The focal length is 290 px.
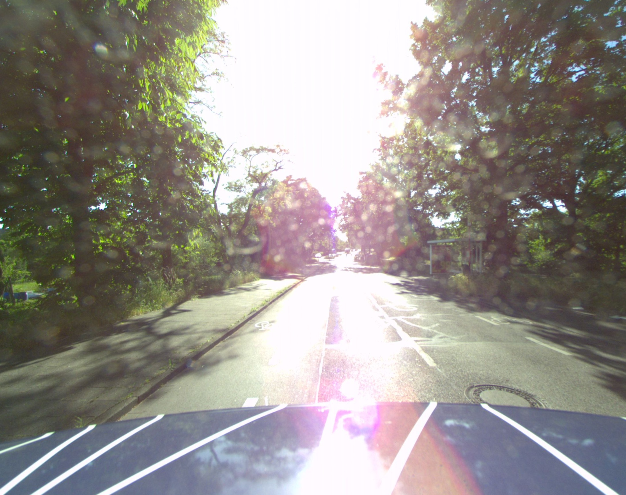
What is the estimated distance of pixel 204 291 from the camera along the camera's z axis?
38.1ft

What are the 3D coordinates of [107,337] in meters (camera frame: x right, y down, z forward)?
(-4.11, 1.82, 6.18)

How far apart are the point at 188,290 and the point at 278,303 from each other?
3284 millimetres

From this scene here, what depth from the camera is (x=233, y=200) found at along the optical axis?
25.8 metres

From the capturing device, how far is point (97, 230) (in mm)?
10267

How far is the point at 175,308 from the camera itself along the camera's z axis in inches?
369

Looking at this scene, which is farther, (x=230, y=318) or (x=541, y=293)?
(x=541, y=293)

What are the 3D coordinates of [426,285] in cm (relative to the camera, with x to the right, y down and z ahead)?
(629, 205, 1539)

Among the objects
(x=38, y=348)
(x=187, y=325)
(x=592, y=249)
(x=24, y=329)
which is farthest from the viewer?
(x=592, y=249)

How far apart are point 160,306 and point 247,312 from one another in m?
2.56

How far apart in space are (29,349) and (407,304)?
9.13 meters

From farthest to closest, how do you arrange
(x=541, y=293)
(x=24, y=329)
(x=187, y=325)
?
(x=541, y=293) → (x=187, y=325) → (x=24, y=329)

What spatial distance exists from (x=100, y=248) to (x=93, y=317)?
365 centimetres

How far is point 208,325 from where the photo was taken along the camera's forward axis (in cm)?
713

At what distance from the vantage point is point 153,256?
35.7 feet

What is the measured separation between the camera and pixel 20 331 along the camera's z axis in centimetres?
535

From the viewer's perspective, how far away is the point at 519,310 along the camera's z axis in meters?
8.36

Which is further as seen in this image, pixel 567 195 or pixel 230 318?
pixel 567 195

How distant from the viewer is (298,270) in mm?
31131

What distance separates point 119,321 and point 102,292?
49.6 inches

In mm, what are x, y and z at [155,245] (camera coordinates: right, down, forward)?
(-5444, -65, 10702)

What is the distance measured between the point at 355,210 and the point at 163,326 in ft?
128
